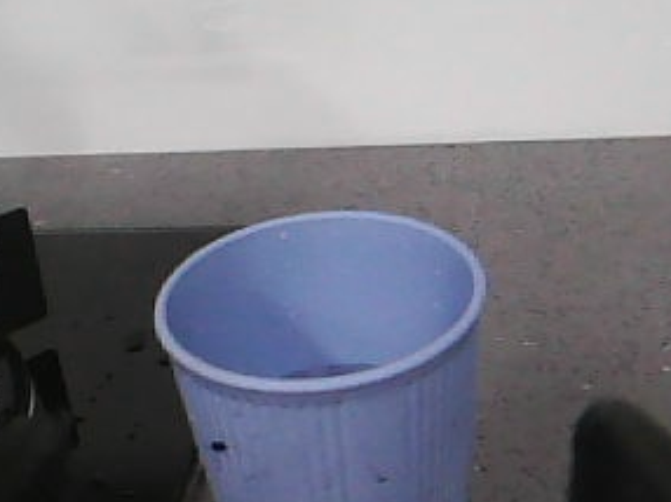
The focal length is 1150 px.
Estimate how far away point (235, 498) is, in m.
0.281
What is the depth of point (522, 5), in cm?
60.3
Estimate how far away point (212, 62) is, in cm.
63.2
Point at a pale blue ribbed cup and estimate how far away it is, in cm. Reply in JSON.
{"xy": [317, 331], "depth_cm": 33.3}
